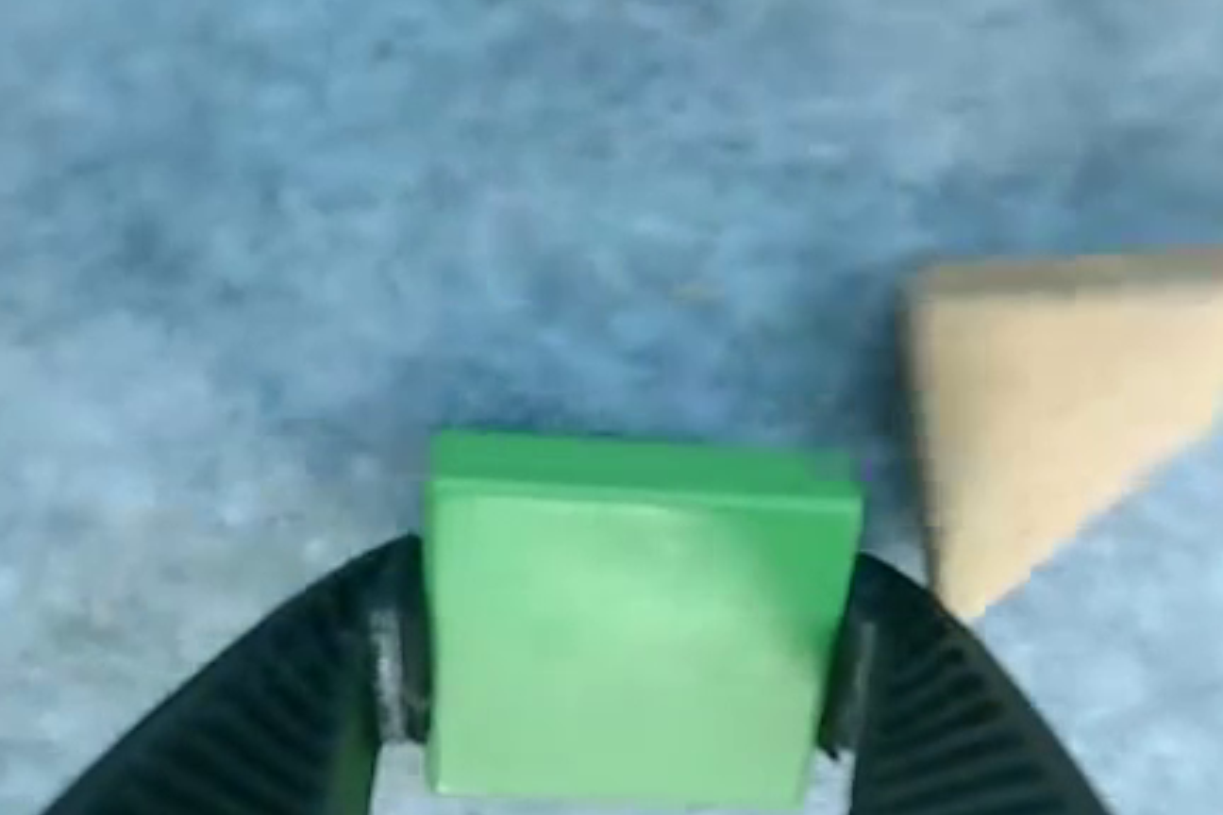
1. Planning a pinch grasp: is the green square narrower than the 0.02 meters finger gap? (Y/N)
N
2. Find the distance between the plain wooden triangle and the camera. Give it in m.
0.109
3. how far is the plain wooden triangle located at (1082, 391) from the green square located at (641, 618) in real life
Give it in m.
0.042
